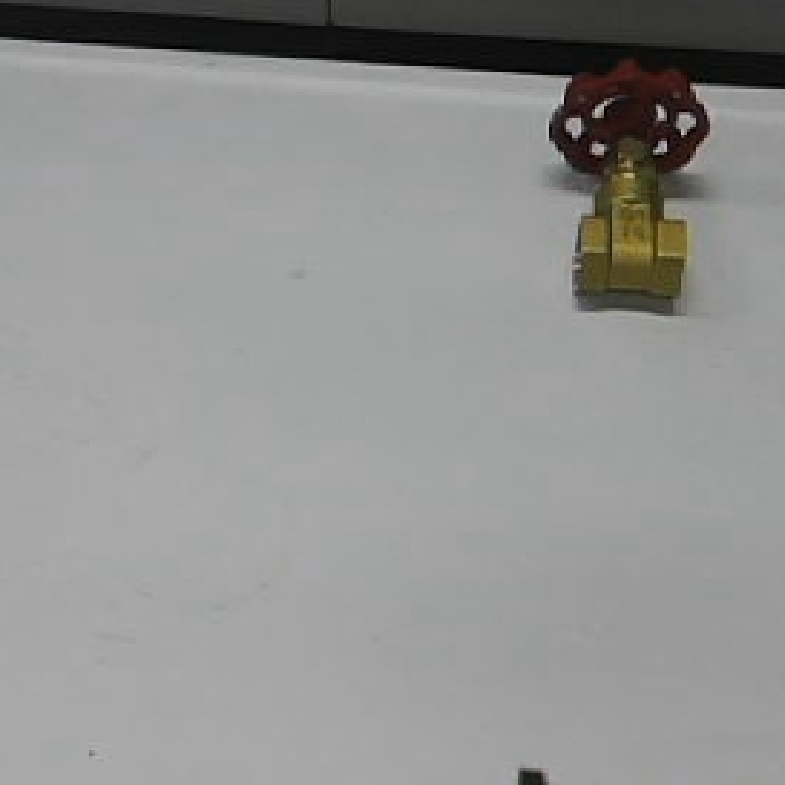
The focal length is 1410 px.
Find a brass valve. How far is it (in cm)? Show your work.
Position in the image: (628, 127)
Endpoints: (622, 293), (630, 60)
Apparent size = √((630 − 622)² + (293 − 60)²) = 233 px
True size ≈ 7.7 cm
Depth = focal length × true size ÷ apparent size = 1410 × 7.7 ÷ 233 = 46.6 cm
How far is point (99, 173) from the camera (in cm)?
48.8
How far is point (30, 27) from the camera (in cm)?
53.6
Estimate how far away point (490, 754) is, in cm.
35.9
